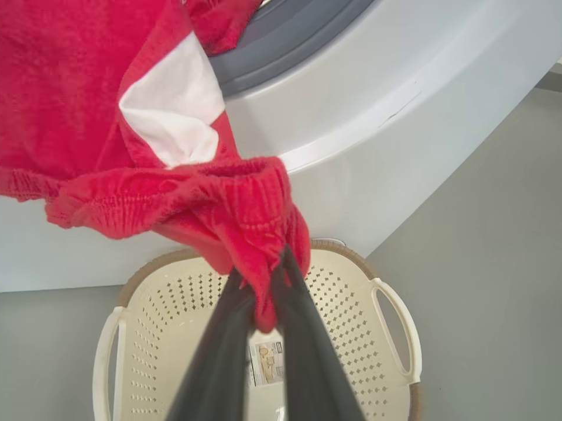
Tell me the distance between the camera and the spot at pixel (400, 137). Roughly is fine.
26 centimeters

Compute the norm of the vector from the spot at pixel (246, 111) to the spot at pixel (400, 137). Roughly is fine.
14 centimeters

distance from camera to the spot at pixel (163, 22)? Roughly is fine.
13 centimeters

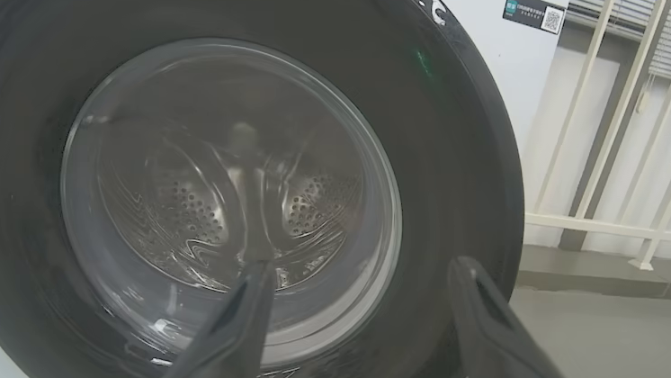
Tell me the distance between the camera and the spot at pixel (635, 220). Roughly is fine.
176 centimeters

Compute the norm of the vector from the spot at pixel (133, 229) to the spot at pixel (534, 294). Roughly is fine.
142 centimeters

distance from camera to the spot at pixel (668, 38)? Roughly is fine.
153 centimeters

